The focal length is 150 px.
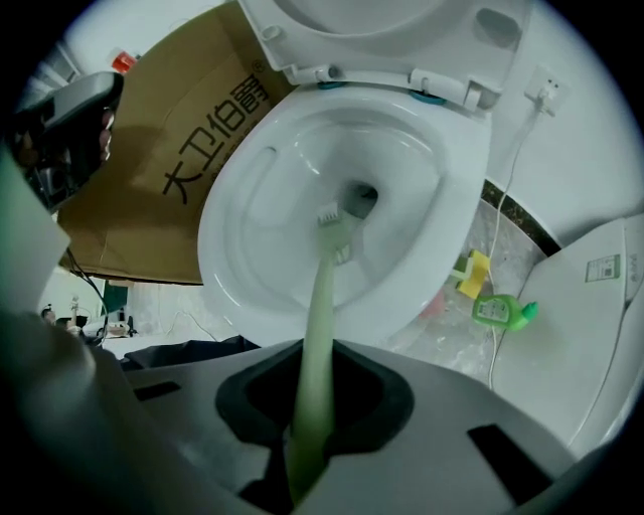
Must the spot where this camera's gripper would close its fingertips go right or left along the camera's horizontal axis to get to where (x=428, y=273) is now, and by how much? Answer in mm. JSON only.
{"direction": "right", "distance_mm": 89}

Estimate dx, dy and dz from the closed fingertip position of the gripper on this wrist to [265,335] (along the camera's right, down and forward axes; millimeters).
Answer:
(-52, 24, 37)

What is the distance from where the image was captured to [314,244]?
31.0cm

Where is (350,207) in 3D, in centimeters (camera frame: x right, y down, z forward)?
(7.5, -14.2, 38.4)

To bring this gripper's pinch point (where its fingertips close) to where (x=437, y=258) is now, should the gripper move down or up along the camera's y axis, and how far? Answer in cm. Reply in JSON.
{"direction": "up", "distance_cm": 5.6}

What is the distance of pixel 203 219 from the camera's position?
204 millimetres

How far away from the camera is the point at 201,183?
10.50 inches

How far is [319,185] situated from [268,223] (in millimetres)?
140

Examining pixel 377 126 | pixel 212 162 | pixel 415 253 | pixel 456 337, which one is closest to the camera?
pixel 415 253

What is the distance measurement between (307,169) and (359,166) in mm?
110

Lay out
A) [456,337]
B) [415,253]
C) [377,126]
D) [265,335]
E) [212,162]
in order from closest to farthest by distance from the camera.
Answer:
[415,253]
[265,335]
[377,126]
[212,162]
[456,337]

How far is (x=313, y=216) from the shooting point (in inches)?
12.56

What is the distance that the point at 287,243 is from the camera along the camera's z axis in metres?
0.293

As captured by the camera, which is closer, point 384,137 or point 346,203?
point 384,137

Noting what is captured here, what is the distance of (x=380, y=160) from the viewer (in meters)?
0.243

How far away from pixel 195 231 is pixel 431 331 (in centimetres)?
71.2

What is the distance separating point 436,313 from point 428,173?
403 millimetres

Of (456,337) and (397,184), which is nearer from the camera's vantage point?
(397,184)

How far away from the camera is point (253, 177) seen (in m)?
0.246

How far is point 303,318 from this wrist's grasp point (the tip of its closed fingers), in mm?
32

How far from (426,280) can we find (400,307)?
2.9 cm

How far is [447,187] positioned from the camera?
4.22 inches

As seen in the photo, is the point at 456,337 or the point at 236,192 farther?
the point at 456,337

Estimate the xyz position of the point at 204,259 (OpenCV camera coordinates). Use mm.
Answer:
(-169, -4, 186)

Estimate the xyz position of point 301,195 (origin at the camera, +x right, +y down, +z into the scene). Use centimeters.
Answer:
(-4.4, -13.9, 30.4)

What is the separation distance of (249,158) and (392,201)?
0.268 m

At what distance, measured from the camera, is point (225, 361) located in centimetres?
6.3
